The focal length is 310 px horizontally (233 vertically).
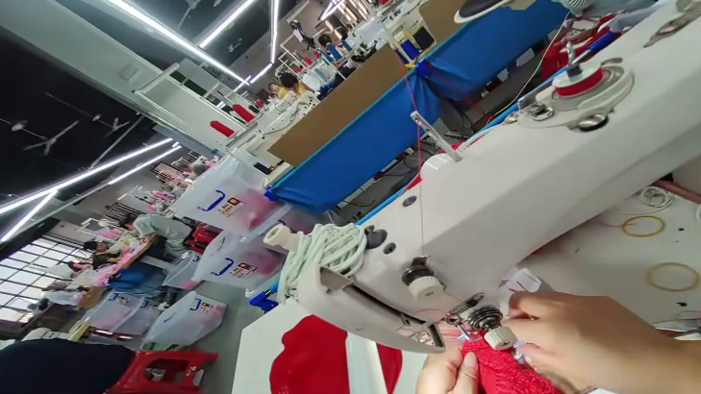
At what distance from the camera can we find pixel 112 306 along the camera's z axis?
4571 mm

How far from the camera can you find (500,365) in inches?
8.88

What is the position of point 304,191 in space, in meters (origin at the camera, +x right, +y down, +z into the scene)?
(-0.215, -0.029, 1.588)

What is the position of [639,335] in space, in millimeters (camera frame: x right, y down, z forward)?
(187, 118, 153)

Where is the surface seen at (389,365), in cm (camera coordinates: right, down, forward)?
(4.2, 25.8, 31.5)

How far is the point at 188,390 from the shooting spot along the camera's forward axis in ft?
6.488

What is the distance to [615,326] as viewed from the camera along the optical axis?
16.3 centimetres

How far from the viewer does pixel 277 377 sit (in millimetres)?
352

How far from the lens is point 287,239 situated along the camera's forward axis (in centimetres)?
18.3

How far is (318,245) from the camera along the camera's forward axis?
0.174 metres

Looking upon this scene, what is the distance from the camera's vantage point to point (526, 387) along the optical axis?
7.62 inches

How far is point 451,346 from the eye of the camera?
245mm

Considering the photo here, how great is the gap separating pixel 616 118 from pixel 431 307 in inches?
6.23
